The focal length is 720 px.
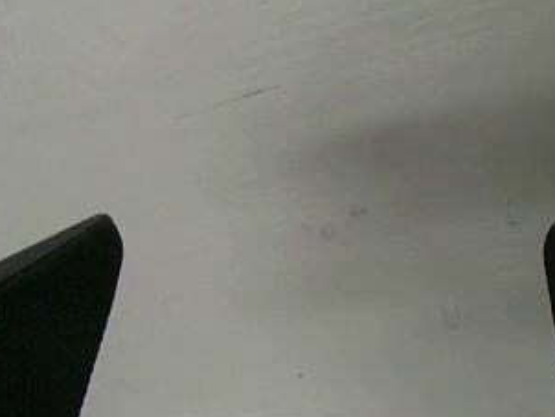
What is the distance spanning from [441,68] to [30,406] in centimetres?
14.1

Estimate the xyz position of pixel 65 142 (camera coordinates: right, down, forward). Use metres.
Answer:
(-0.073, -0.023, 0.258)

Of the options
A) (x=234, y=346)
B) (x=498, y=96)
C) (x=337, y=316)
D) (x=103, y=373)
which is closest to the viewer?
(x=498, y=96)

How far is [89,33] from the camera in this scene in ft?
0.77

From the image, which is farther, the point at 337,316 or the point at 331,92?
the point at 337,316

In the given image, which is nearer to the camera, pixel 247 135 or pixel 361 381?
pixel 247 135

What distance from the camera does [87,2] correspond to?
0.747 feet

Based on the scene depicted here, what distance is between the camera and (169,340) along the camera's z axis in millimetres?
295

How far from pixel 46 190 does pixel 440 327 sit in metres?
0.15

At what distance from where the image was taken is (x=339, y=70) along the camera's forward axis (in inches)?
8.48

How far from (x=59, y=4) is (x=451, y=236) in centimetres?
14.6

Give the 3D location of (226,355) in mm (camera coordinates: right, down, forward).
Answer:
(-19, 57, 291)

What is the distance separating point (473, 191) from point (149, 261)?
123 millimetres

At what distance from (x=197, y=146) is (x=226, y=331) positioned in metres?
0.08

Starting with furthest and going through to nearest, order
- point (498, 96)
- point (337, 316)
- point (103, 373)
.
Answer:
point (103, 373), point (337, 316), point (498, 96)

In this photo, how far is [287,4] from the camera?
0.687ft

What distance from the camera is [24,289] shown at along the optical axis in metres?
0.12

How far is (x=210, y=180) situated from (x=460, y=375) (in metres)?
0.12

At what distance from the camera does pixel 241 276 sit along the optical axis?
0.27m

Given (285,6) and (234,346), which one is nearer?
(285,6)

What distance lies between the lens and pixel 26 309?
12.0 cm

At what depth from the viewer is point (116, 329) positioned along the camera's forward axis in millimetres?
299

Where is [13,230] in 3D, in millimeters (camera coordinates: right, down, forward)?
(-99, 8, 287)
